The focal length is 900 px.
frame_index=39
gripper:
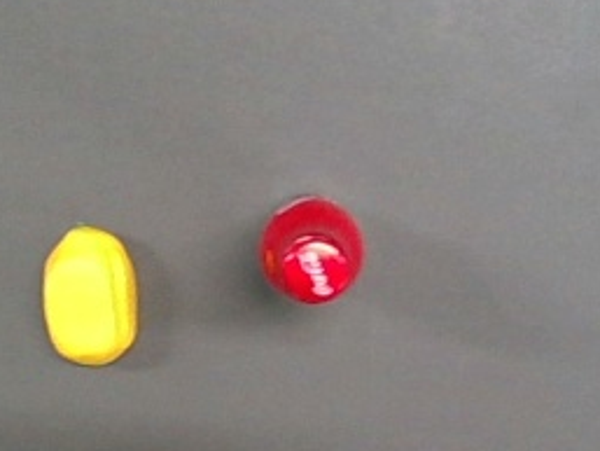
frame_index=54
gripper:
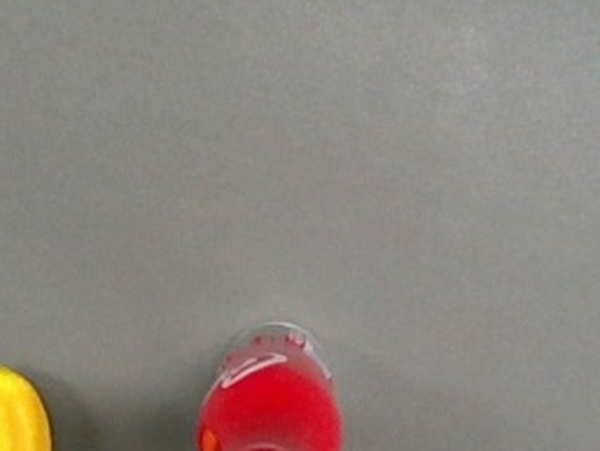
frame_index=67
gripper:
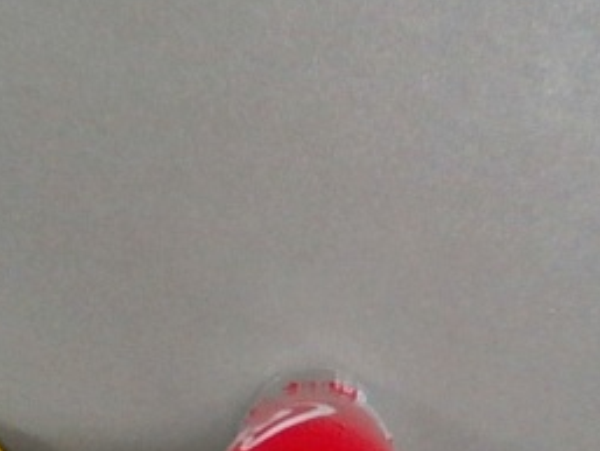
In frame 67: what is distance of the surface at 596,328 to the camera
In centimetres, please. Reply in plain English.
Depth: 30.7 centimeters.

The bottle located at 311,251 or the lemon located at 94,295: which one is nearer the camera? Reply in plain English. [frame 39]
The bottle is closer to the camera.

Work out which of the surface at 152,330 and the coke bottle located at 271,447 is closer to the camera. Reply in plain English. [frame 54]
The nearer one is the coke bottle located at 271,447.

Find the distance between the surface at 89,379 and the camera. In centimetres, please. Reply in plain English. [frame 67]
I'd say 30.9 centimeters.

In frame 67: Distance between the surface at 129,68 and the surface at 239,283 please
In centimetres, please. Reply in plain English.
roughly 8.1 centimeters

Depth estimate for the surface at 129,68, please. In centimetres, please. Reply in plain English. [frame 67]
The surface at 129,68 sits about 31.2 centimeters away.

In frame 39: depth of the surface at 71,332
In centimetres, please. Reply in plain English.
Approximately 50.4 centimeters.

